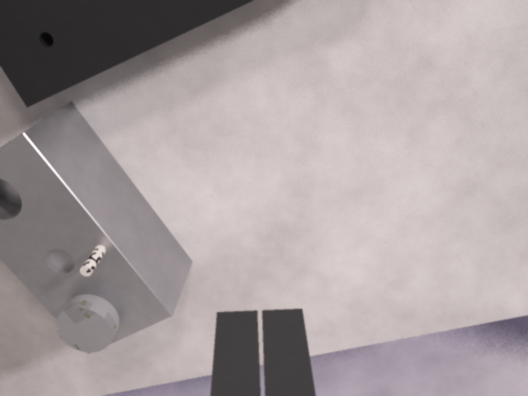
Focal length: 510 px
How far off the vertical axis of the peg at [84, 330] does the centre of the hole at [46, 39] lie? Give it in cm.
roughly 16.7 cm
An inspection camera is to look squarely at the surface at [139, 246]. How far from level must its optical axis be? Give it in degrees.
roughly 0 degrees
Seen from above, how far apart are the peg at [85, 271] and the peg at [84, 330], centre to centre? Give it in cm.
roughly 5.2 cm
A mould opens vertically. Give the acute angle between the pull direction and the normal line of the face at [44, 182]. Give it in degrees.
roughly 0 degrees
